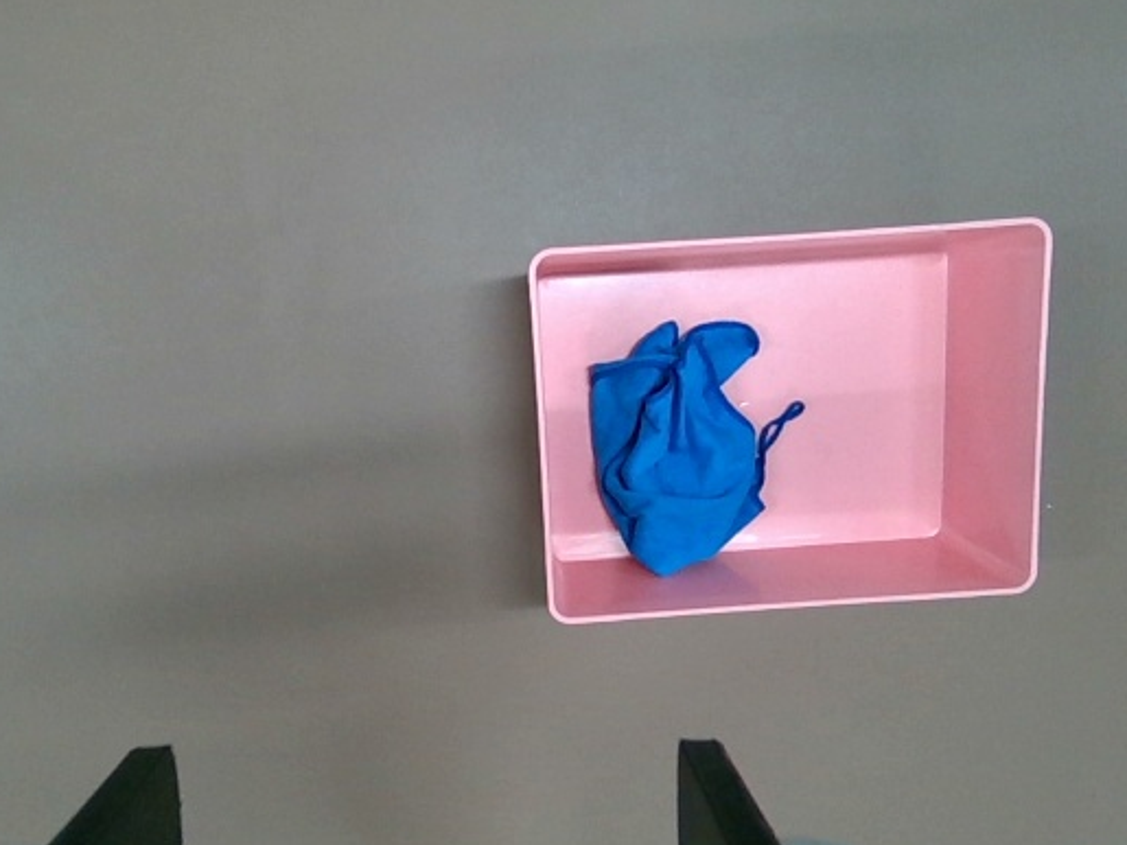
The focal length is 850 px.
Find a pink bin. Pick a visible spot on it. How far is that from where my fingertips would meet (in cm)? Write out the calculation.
Where the fingertips would meet: at (428, 758), depth ≈ 16.4 cm
Pink bin: at (994, 392), depth ≈ 56.5 cm
Forward = object depth - fingertip depth = 56.5 - 16.4 = 40.1 cm
Right of the fingertips ≈ 35.4 cm
Down from the fingertips ≈ -9.8 cm
Distance = sqrt(forward^2 + right^2 + down^2) = sqrt(40.1^2 + 35.4^2 + (-9.8)^2) = 54.4 cm
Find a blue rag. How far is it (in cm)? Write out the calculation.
Pixel: (679, 469)
Edge pixels: (634, 345), (746, 526)
Span in the image = sqrt((746 - 634)^2 + (526 - 345)^2) = 213 px
Actual span ≈ 15.4 cm
Distance from the camera = focal length * actual span / span in the image = 850 * 15.4 / 213 = 61.5 cm
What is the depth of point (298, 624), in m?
0.656
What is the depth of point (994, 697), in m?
0.664
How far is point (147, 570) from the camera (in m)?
0.649
